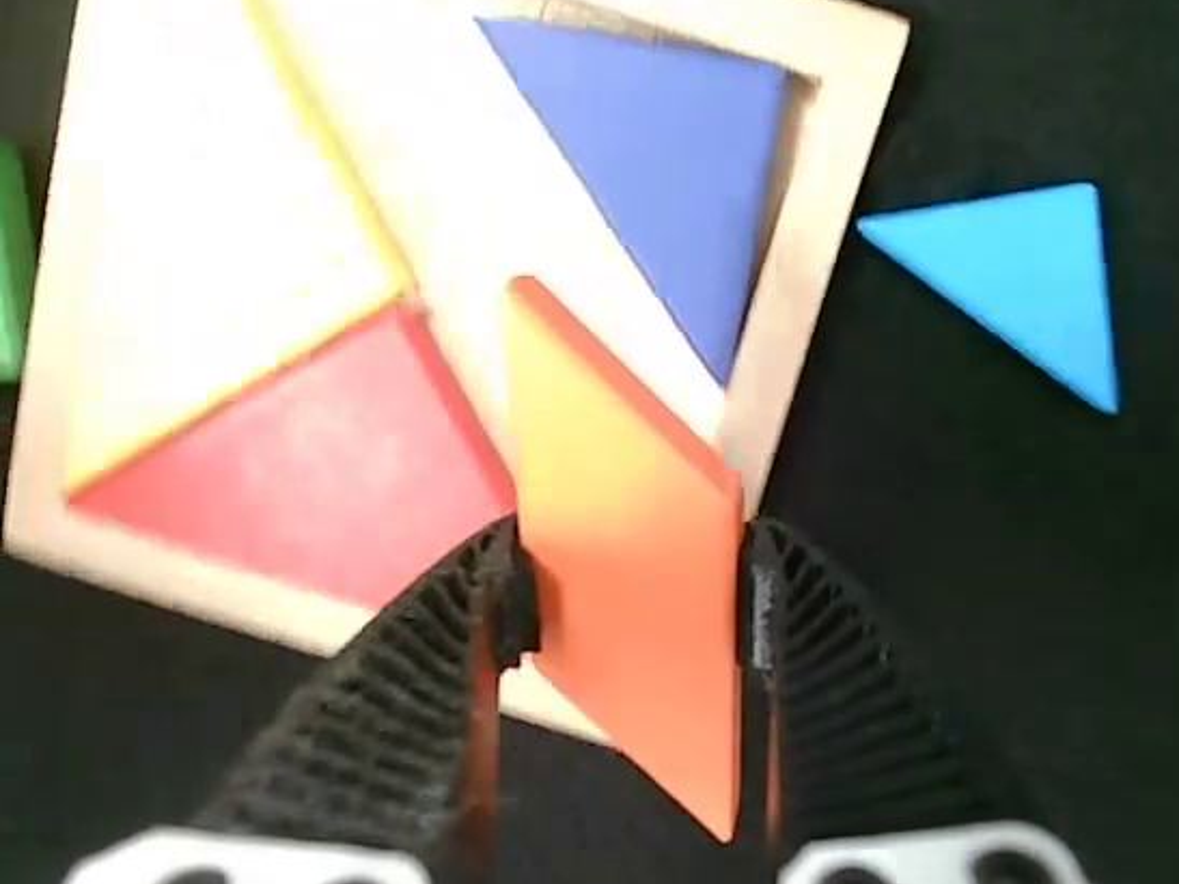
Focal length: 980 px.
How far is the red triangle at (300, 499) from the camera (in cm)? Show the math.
True size ≈ 4.1 cm
Edges: (237, 397), (366, 606)
Size in pixels = √((366 − 237)² + (606 − 397)²) = 246 px
Distance = focal length × true size / size in pixels = 980 × 4.1 / 246 = 16.3 cm
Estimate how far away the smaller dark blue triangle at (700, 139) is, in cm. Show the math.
True size ≈ 3.4 cm
Edges: (597, 208), (789, 81)
Size in pixels = √((789 − 597)² + (208 − 81)²) = 230 px
Distance = focal length × true size / size in pixels = 980 × 3.4 / 230 = 14.5 cm
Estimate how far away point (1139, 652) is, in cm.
16.0
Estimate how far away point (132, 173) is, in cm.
15.7
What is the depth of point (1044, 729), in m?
0.16
